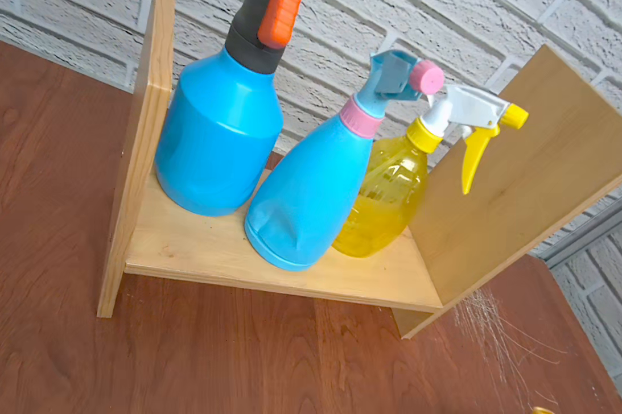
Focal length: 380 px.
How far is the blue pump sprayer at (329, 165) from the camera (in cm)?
29.0
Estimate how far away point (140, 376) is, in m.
0.324
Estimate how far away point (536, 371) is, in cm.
56.2
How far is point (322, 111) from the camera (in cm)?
60.2
